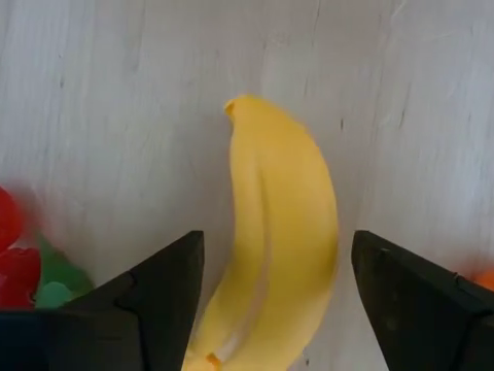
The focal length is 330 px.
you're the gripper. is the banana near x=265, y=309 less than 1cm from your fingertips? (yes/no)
no

